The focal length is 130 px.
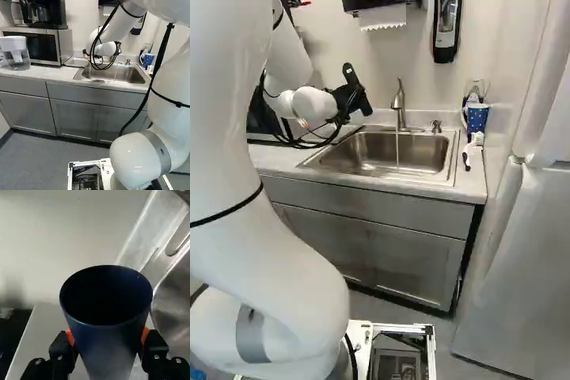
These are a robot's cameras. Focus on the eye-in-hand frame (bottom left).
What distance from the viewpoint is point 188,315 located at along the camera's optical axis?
1.197ft

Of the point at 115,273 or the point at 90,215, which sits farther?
the point at 90,215

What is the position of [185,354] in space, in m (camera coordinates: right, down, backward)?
(0.225, 0.173, -0.284)

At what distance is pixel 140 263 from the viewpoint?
0.46m

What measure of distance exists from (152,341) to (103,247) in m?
0.39

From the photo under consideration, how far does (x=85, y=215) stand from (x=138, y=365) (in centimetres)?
45.5

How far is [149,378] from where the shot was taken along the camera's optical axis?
0.09m

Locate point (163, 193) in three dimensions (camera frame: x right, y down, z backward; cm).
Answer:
(17.8, -23.5, -34.7)

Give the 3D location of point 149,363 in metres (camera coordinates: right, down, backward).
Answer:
(0.051, 0.073, -0.108)

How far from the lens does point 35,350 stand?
37.4 centimetres

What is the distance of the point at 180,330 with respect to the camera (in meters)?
0.33

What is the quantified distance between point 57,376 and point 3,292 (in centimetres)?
59.2

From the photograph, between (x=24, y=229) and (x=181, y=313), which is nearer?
(x=181, y=313)

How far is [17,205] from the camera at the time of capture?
0.39m

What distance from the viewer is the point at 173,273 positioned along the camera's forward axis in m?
0.33

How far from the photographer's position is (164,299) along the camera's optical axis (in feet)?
1.20

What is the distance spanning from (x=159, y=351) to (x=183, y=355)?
0.26m

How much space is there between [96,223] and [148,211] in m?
0.15

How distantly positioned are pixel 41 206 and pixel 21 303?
1.378 feet

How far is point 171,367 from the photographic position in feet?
0.33

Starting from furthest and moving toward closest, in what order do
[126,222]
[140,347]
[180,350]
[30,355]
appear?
[126,222] → [30,355] → [180,350] → [140,347]

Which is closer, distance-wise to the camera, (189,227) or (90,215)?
(189,227)

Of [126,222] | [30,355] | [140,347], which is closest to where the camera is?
[140,347]
